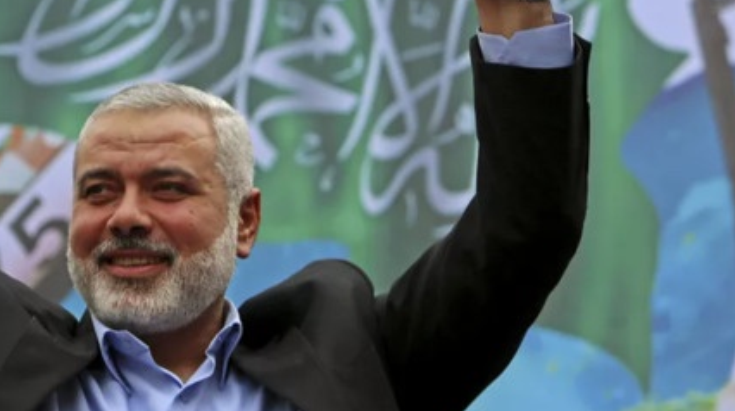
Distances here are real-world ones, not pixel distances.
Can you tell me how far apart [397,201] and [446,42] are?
0.40 meters

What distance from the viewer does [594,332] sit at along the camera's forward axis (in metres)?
8.23

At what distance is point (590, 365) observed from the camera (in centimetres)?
818

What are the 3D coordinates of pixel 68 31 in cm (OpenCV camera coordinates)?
(-65, -37, 868)

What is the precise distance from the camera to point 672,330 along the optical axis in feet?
26.9

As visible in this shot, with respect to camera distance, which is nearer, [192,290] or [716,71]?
[192,290]

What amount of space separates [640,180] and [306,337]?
3.95 metres

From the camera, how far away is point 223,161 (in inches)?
182

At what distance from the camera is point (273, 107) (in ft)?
28.1

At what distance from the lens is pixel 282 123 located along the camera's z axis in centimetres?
855

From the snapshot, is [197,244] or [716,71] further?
[716,71]

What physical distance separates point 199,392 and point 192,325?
0.12m

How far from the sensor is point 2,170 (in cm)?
855

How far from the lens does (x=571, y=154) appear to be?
4.18 metres

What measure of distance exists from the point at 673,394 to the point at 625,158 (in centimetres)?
56

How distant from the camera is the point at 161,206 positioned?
14.7 feet

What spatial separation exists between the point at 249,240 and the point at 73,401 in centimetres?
53

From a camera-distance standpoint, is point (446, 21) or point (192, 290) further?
point (446, 21)

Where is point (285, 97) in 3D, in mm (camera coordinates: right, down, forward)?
(-175, -230, 8594)

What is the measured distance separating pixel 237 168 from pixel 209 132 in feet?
0.29

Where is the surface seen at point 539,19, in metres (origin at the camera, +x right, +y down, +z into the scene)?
(0.18, -0.19, 4.20)
